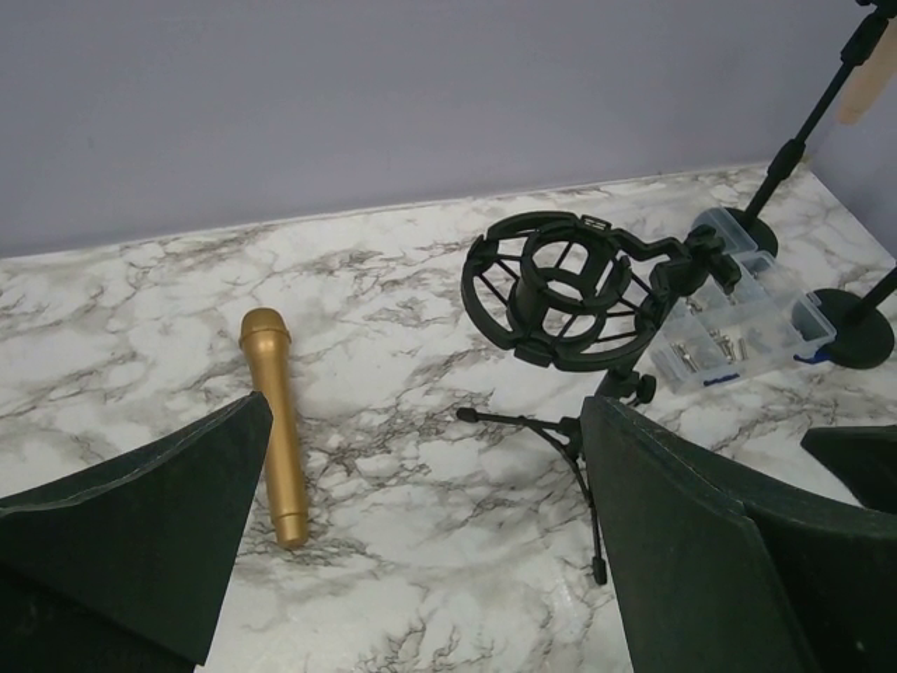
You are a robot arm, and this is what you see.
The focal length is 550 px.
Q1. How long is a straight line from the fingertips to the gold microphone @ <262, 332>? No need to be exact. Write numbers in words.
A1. forty-two centimetres

